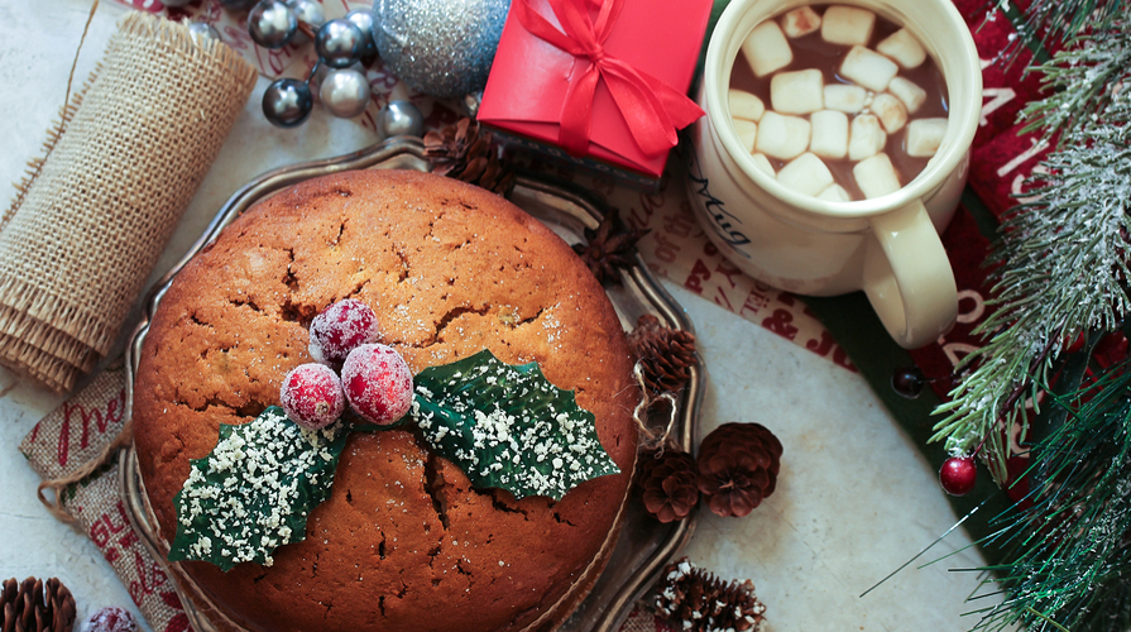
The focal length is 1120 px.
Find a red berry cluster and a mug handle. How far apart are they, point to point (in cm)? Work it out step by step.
Red berry cluster: at (358, 368), depth: about 33.4 cm
Mug handle: at (910, 277), depth: about 37.9 cm
Offset across the image: about 18.1 cm
Depth offset = 37.9 - 33.4 = 4.5 cm
Straight-line distance = sqrt(offset across the image^2 + depth offset^2) = sqrt(18.1^2 + 4.5^2) = 18.7 cm
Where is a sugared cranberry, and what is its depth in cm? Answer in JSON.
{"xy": [377, 383], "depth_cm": 33.2}
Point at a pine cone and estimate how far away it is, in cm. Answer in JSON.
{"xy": [738, 468], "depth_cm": 44.1}
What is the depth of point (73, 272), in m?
0.44
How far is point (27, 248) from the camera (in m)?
0.44
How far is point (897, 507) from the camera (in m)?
0.47
